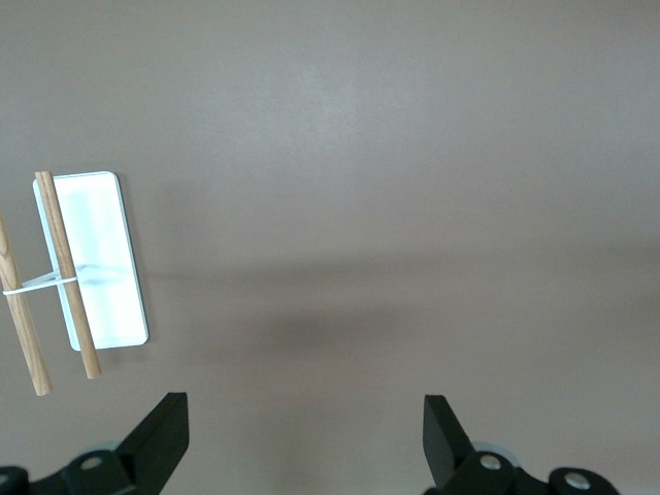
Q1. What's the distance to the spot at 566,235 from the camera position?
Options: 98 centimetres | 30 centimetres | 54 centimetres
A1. 54 centimetres

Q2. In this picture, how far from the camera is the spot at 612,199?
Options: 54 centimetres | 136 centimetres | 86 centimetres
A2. 54 centimetres

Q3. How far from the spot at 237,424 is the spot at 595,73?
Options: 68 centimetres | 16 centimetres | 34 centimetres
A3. 68 centimetres

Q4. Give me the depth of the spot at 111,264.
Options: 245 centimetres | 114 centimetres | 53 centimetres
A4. 53 centimetres

